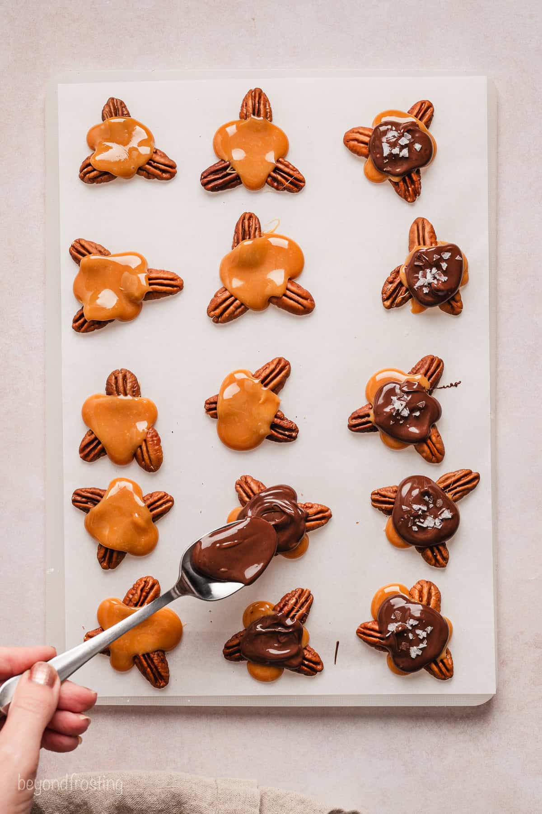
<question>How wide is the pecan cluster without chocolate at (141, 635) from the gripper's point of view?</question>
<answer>5.5 cm</answer>
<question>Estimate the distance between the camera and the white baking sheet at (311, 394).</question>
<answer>48.9 cm</answer>
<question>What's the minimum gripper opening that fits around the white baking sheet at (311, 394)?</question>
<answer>25.1 cm</answer>
